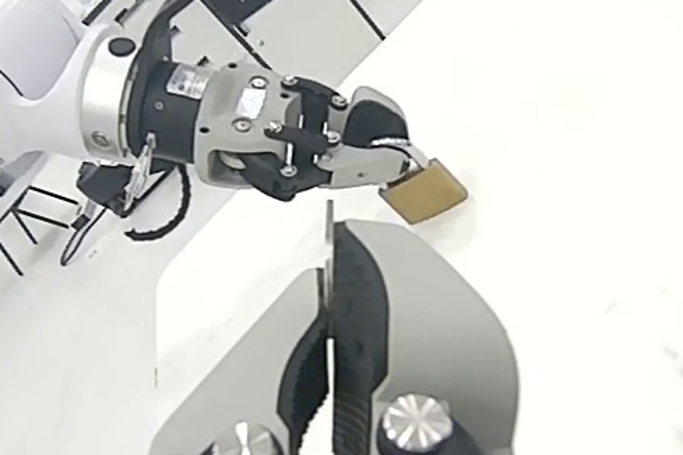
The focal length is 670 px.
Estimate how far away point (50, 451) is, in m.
2.698
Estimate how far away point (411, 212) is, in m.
0.417
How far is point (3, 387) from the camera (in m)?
3.549
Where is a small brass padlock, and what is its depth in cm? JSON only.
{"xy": [426, 190], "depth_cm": 40.2}
